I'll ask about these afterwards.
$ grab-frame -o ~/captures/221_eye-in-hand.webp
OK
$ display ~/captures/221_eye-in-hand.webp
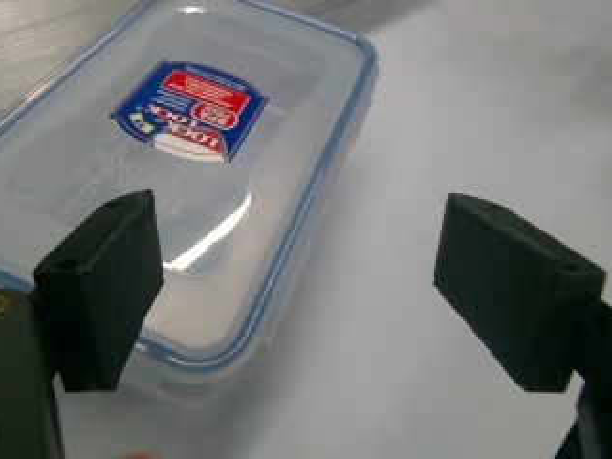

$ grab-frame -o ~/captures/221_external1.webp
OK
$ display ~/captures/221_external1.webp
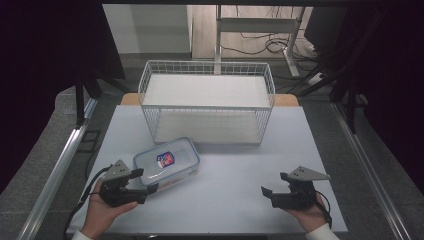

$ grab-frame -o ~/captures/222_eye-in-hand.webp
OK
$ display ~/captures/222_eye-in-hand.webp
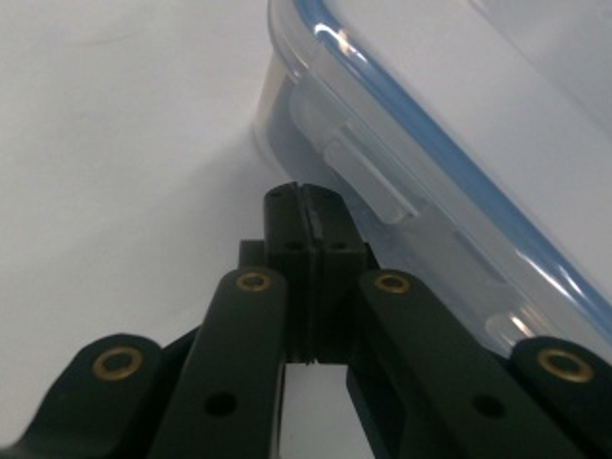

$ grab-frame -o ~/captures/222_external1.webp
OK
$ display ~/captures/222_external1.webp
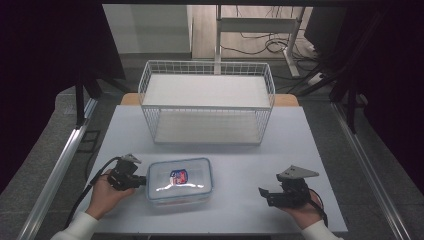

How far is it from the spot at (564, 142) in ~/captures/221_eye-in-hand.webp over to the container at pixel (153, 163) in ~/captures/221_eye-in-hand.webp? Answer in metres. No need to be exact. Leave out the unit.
0.31

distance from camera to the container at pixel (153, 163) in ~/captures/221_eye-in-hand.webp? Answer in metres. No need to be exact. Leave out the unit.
0.16

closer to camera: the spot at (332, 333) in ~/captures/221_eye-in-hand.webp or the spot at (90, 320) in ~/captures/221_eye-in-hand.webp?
spot at (90, 320) in ~/captures/221_eye-in-hand.webp

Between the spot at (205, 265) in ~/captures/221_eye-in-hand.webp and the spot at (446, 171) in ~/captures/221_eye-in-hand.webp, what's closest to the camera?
spot at (205, 265) in ~/captures/221_eye-in-hand.webp

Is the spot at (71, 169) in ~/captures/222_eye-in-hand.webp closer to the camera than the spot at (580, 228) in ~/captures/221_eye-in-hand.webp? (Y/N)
Y

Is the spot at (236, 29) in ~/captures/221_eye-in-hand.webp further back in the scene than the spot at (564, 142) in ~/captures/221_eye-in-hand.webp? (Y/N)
N

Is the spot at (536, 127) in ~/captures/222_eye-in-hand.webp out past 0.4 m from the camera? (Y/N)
N

